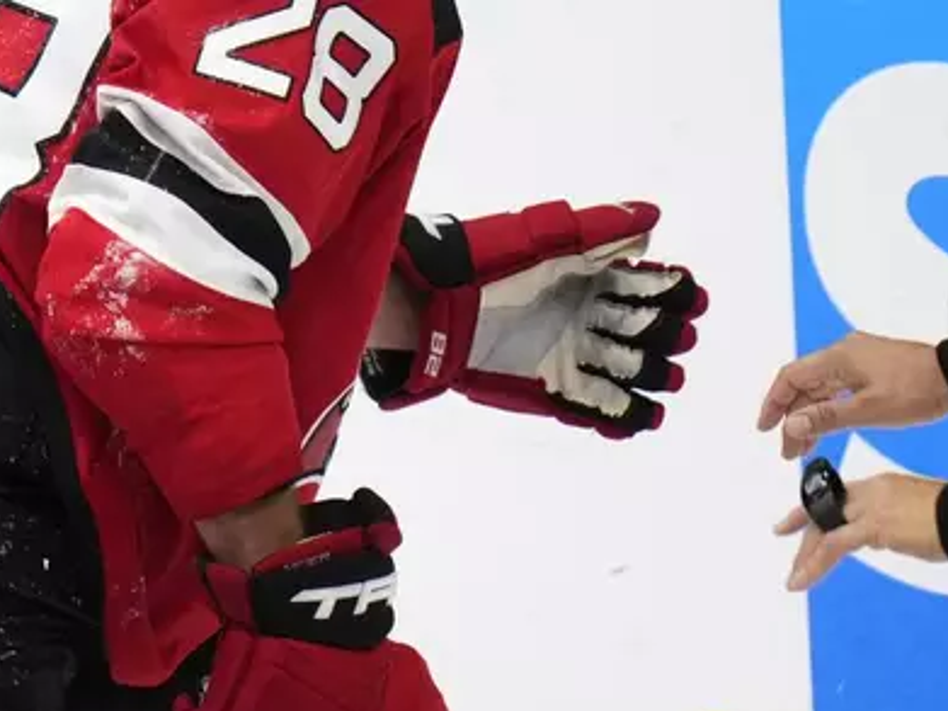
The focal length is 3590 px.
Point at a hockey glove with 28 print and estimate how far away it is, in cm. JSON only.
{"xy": [544, 316], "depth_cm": 352.7}
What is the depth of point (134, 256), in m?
2.760
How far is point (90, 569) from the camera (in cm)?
300.4
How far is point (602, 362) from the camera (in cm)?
350.5
